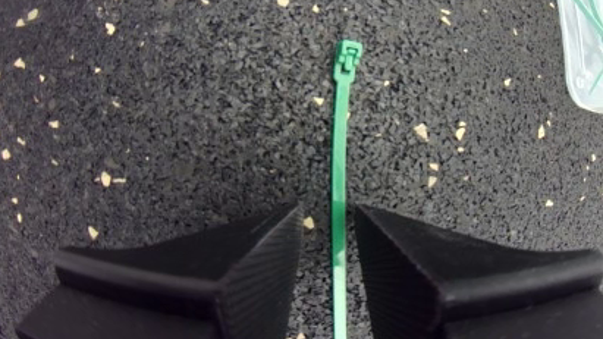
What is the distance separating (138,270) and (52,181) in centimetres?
9.1

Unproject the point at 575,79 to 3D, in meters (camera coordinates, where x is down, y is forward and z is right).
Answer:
(-0.041, 0.124, 0.141)

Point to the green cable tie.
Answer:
(341,169)

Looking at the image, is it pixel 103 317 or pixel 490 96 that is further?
pixel 490 96

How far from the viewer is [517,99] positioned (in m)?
0.121

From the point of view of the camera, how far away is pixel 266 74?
0.108 m

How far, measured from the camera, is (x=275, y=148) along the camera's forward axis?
0.359 feet

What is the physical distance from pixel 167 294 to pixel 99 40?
0.337ft

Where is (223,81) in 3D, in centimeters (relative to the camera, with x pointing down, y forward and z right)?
(-2.9, 10.6, -2.6)

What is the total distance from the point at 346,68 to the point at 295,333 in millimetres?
96

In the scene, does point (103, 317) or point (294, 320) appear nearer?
point (103, 317)

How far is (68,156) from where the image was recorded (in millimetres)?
100

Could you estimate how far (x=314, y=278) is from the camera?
0.369 ft

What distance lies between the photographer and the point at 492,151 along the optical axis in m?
0.120

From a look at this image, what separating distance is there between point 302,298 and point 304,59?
0.083 metres

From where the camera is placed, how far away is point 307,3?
0.357ft

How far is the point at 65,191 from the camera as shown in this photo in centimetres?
10.0

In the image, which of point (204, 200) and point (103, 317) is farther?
point (204, 200)
